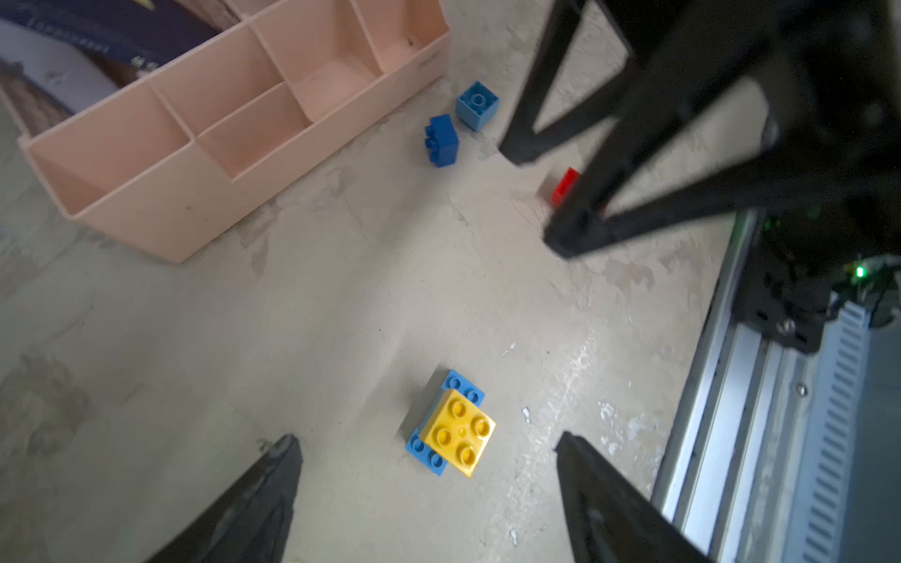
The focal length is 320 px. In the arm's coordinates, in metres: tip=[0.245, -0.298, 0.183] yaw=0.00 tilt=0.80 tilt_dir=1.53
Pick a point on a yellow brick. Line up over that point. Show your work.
Yellow brick: at (458, 430)
Where the gripper would land: (430, 422)
Error right in the image ≈ 0.015 m
Error up in the image ≈ -0.004 m
Image right, in the arm's axes = (cos(yaw), sin(yaw)) = (cos(0.00), sin(0.00)) = (1.000, 0.000)
Image up, in the arm's axes = (-sin(yaw), cos(yaw)) = (0.000, 1.000)
Move = error right × image right + error up × image up = 0.015 × (1.000, 0.000) + (-0.004) × (0.000, 1.000) = (0.015, -0.004) m
Target = tip + move = (0.245, -0.298) + (0.015, -0.004) = (0.260, -0.302) m
Distance to move = √(0.015² + (-0.004)²) = 0.016 m
Already lined up (within 0.02 m)? 0.016 < 0.02, so yes
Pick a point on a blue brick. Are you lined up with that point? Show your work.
Blue brick: at (477, 104)
Where the gripper would land: (430, 422)
Error right in the image ≈ 0.046 m
Error up in the image ≈ 0.267 m
Image right, in the arm's axes = (cos(yaw), sin(yaw)) = (cos(0.00), sin(0.00)) = (1.000, 0.000)
Image up, in the arm's axes = (-sin(yaw), cos(yaw)) = (0.000, 1.000)
Move = error right × image right + error up × image up = 0.046 × (1.000, 0.000) + 0.267 × (0.000, 1.000) = (0.046, 0.267) m
Target = tip + move = (0.245, -0.298) + (0.046, 0.267) = (0.291, -0.031) m
Distance to move = √(0.046² + 0.267²) = 0.271 m
Lined up (within 0.02 m)? 0.271 ≥ 0.02, so no
